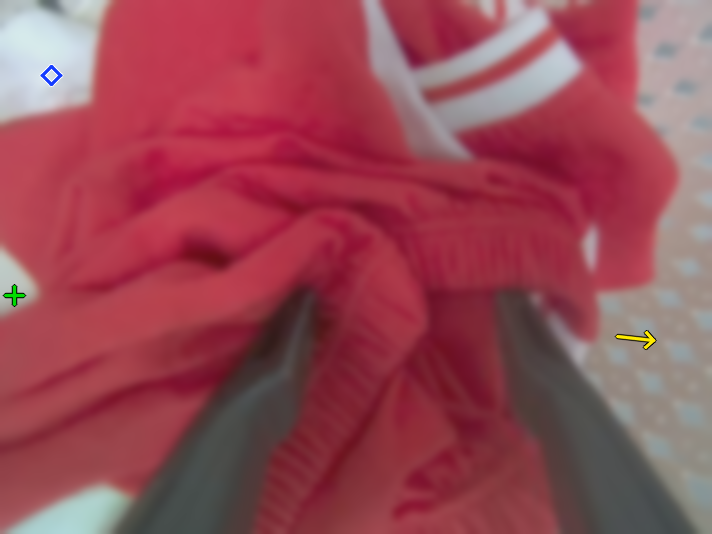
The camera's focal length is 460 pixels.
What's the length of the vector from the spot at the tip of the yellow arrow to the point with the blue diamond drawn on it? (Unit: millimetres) I'd say 208 mm.
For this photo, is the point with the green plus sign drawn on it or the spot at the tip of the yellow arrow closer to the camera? The spot at the tip of the yellow arrow.
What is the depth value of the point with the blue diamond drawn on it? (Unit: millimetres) About 146 mm.
